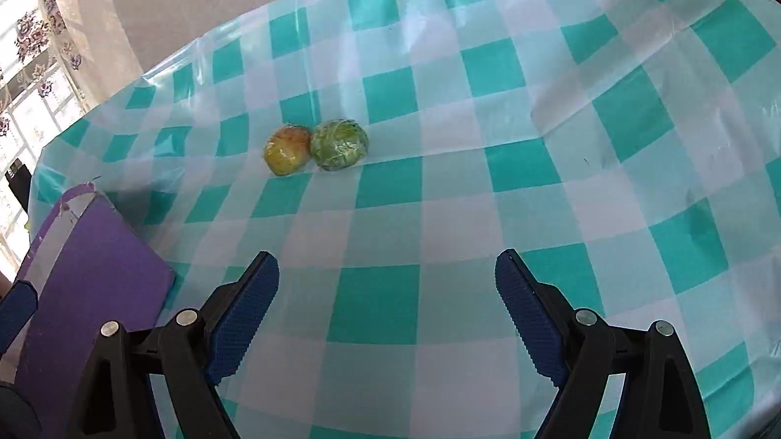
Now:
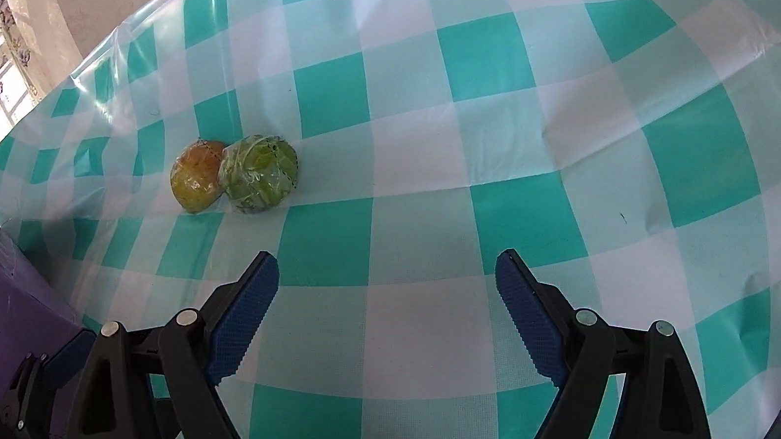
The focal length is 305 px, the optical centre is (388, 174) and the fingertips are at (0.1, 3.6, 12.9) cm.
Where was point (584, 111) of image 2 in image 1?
[556, 98]
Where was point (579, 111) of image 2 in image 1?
[553, 98]
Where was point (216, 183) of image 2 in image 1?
[306, 151]
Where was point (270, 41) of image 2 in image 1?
[345, 57]
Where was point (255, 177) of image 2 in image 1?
[341, 143]
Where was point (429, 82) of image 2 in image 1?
[456, 86]
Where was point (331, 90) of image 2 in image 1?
[390, 91]
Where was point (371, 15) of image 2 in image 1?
[416, 41]
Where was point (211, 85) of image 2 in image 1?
[296, 86]
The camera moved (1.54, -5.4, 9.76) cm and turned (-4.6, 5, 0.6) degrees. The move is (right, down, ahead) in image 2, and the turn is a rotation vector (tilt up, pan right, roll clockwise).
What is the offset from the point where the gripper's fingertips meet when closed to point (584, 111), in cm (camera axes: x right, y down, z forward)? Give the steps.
Match in image 1: (556, 98)
Lens distortion: noticeable, but triangulation still works here
Corrected for the turn = (556, 98) rotated by (4.6, -5, -0.6) degrees = (525, 74)
Parallax in x = 525 - 584 = -59 px
Pixels from centre = 525 - 388 = 137 px
Depth = (focal length * move right - pixels from centre * move ahead) / parallax = (305 * 1.54 - 137 * 9.76) / (-59) = (469.7 - 1337.12) / (-59) = -867.42 / (-59) = 14.7 cm
Right of the camera ~ 11.3 cm
Down from the camera ~ -3.6 cm
From the fingertips = (right, down, depth) - fingertips = (11.3, -3.6, 14.7) - (0.1, 3.6, 12.9) = (11.2, -7.2, 1.8) cm
Between the fingers? no
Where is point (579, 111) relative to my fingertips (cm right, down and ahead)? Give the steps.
Match in image 1: (553, 98)
Lens distortion: noticeable, but triangulation still works here
Corrected for the turn = (553, 98) rotated by (4.6, -5, -0.6) degrees = (522, 74)
Parallax in x = 522 - 579 = -57 px
Pixels from centre = 522 - 388 = 134 px
Depth = (focal length * move right - pixels from centre * move ahead) / parallax = (305 * 1.54 - 134 * 9.76) / (-57) = (469.7 - 1307.84) / (-57) = -838.14 / (-57) = 14.7 cm
Right of the camera ~ 10.9 cm
Down from the camera ~ -3.6 cm
From the fingertips = (right, down, depth) - fingertips = (10.9, -3.6, 14.7) - (0.1, 3.6, 12.9) = (10.8, -7.2, 1.8) cm
Between the fingers? no
